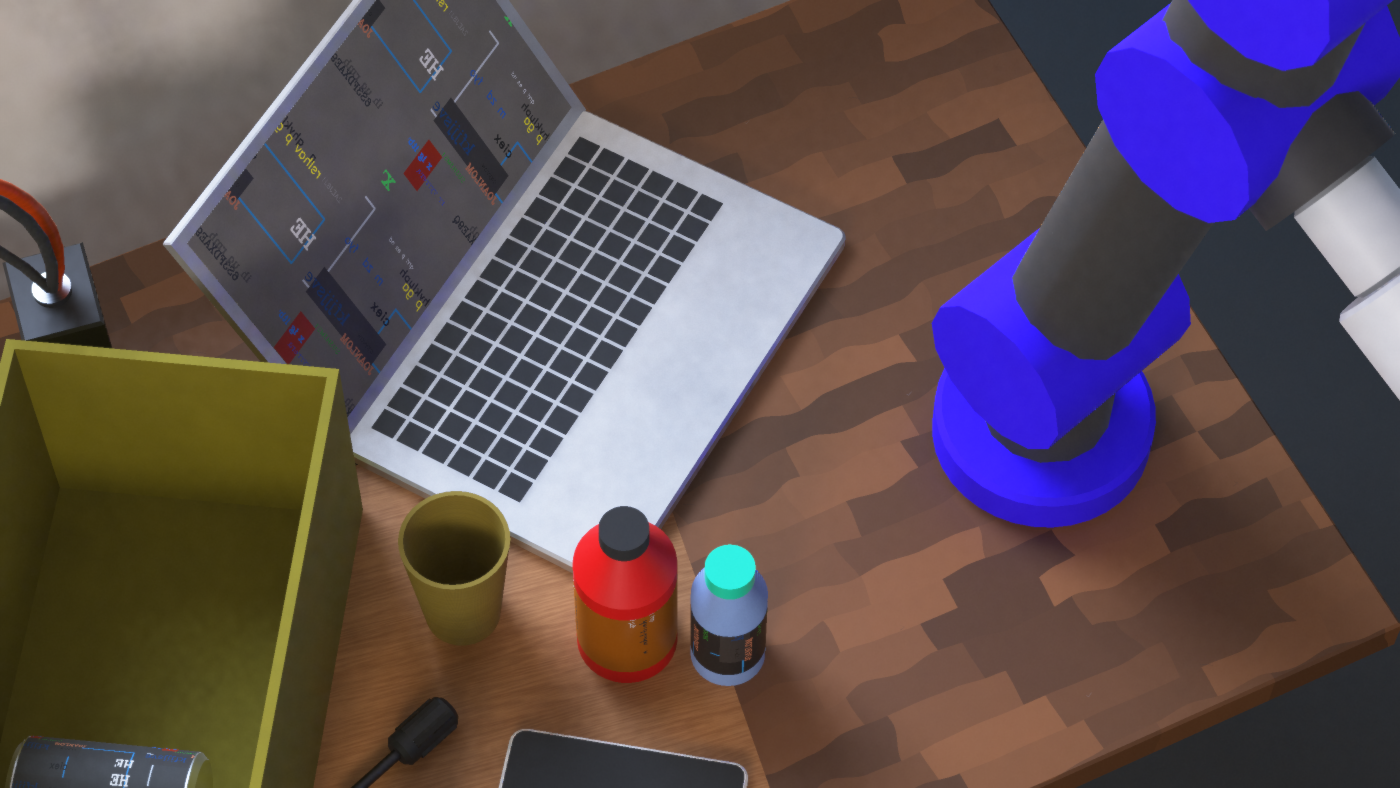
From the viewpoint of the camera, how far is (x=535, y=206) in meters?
2.199

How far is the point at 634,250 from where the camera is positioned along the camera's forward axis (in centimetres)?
218.1

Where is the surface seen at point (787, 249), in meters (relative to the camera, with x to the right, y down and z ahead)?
(0.058, -0.096, 2.183)

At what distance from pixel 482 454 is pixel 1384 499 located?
1.189m

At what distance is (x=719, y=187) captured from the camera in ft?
7.247

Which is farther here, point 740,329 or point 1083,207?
point 740,329

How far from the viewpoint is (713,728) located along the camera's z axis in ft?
6.612

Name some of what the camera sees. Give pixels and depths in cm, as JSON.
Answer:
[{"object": "laptop", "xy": [498, 270], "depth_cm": 217.2}, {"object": "bottle", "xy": [728, 617], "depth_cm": 195.9}]

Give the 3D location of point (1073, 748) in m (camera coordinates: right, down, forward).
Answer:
(0.228, 0.216, 2.010)

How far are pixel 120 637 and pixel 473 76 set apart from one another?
43.5 cm

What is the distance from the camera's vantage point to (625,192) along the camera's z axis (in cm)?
220.5

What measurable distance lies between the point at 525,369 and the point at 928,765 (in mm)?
372

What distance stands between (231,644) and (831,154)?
533 mm

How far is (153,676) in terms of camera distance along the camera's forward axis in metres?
2.028

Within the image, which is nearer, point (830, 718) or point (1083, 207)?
point (1083, 207)

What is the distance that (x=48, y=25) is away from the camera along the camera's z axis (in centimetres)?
215.6

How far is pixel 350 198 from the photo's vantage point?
2096mm
